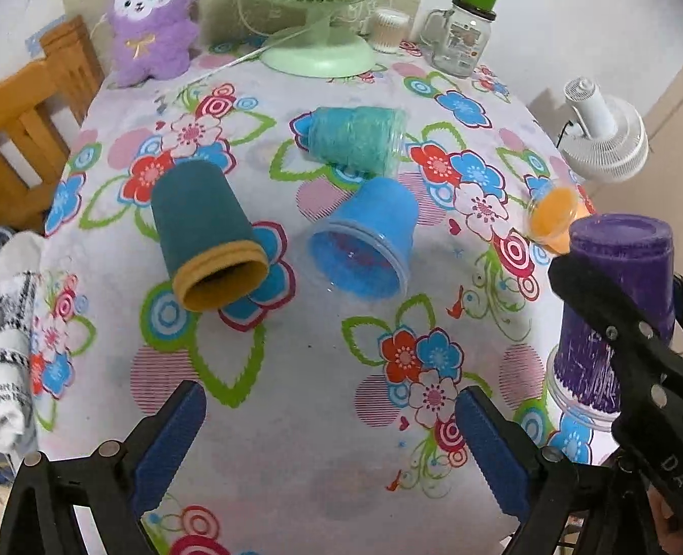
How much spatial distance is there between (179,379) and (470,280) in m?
0.252

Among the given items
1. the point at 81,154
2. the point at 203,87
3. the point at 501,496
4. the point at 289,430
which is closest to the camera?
the point at 501,496

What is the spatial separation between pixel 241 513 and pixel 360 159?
294mm

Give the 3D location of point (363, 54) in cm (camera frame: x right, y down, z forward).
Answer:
(3.6, -33.7, 38.0)

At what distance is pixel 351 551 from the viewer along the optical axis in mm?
160

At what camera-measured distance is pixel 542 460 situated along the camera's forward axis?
0.200 ft

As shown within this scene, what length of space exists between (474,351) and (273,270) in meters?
0.177

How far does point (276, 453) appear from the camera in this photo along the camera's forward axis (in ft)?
0.609

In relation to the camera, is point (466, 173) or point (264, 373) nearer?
point (264, 373)

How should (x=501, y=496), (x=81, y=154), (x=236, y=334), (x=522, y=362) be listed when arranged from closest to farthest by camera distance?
(x=501, y=496), (x=236, y=334), (x=522, y=362), (x=81, y=154)

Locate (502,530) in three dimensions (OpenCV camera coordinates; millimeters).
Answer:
(143, 214, 174)

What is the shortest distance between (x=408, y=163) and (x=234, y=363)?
0.254 metres

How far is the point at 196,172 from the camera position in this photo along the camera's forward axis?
20.6 centimetres

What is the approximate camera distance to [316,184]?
279 mm

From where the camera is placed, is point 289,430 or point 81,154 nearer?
point 289,430

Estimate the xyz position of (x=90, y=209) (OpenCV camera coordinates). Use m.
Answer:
(-0.254, -0.074, 0.236)

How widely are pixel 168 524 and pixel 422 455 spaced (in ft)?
0.653

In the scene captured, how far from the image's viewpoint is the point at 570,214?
0.236 meters

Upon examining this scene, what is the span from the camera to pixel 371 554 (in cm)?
16.1

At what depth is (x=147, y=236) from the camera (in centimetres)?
23.4

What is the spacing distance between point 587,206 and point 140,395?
0.585 metres

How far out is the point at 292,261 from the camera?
0.803 ft

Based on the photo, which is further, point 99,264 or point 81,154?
point 81,154
